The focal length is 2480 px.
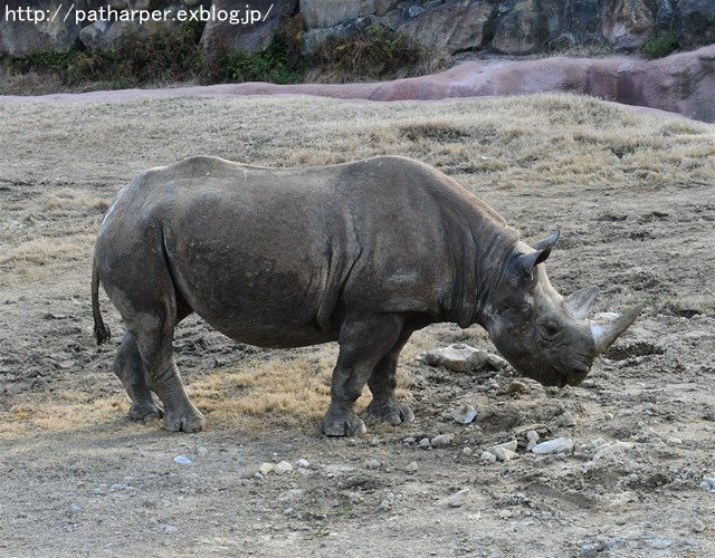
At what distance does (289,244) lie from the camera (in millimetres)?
15484

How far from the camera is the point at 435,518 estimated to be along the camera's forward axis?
496 inches

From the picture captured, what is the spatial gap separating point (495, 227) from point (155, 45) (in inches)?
1630

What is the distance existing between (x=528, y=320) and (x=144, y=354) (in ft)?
8.35

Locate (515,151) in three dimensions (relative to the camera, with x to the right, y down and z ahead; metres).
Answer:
(2.01, -1.63, 31.57)

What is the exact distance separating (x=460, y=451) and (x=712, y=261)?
787cm

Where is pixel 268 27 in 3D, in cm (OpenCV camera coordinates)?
(-202, -572, 5631)

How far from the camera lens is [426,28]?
5276 cm

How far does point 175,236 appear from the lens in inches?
615

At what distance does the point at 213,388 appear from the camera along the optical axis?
1827cm

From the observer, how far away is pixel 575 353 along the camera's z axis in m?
15.5

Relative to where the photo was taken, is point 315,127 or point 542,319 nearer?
point 542,319

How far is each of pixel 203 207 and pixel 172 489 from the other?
252cm

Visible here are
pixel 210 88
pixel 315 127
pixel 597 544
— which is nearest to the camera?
pixel 597 544

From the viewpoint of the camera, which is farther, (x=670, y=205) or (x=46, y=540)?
(x=670, y=205)

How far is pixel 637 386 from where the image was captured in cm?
1704

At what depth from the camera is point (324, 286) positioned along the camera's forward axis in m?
15.6

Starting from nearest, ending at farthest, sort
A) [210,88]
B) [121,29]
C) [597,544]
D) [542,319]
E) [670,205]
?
1. [597,544]
2. [542,319]
3. [670,205]
4. [210,88]
5. [121,29]

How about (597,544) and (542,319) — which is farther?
(542,319)

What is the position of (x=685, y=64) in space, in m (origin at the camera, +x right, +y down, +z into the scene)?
(5.96, -3.91, 45.06)

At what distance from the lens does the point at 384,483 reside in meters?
13.7

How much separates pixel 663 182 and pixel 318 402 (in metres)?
11.7

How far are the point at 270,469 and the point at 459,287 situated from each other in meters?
2.08
